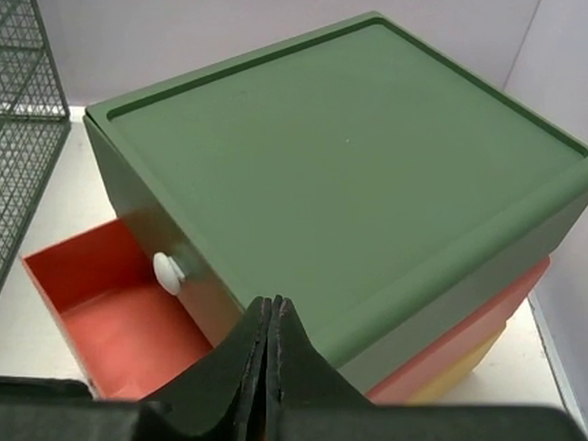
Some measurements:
**Which is closer: point (x=298, y=216), point (x=131, y=242)?**
point (x=298, y=216)

**Depth check: which is nearer the camera, point (x=79, y=418) or point (x=339, y=18)?**
point (x=79, y=418)

**Estimate how far from the lens point (x=242, y=73) is.**
307 mm

